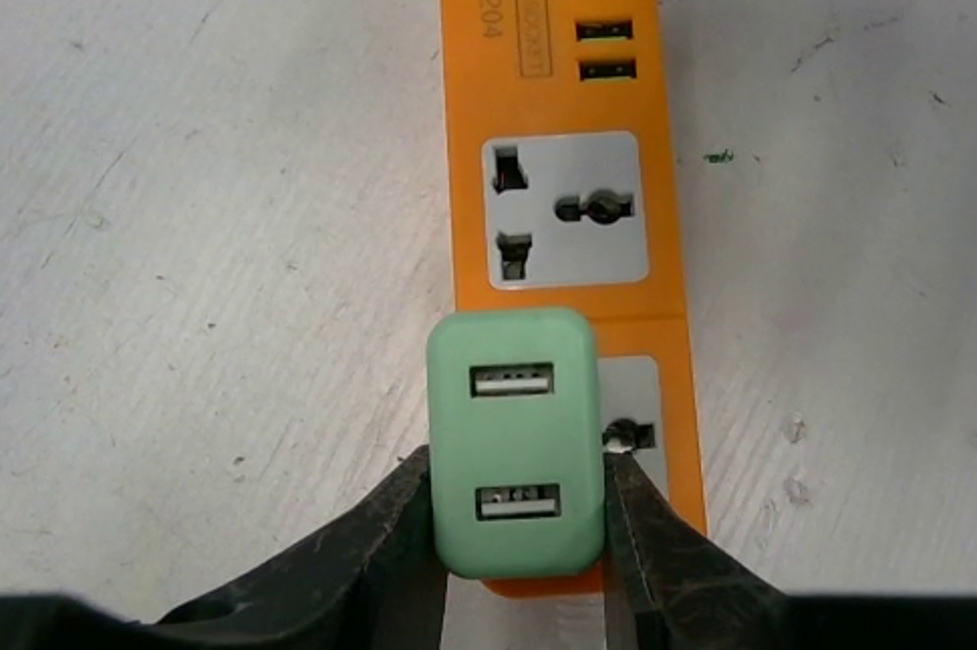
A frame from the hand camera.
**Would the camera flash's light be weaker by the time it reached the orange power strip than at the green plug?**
yes

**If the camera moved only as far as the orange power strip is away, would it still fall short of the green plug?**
no

